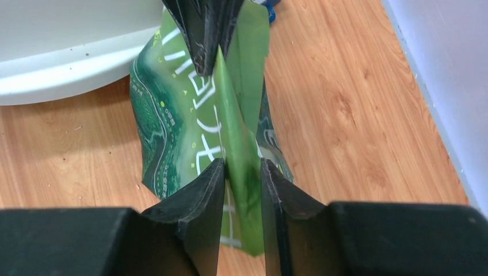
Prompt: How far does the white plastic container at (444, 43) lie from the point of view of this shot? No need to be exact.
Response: approximately 15 in

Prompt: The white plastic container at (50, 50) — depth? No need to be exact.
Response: approximately 8 in

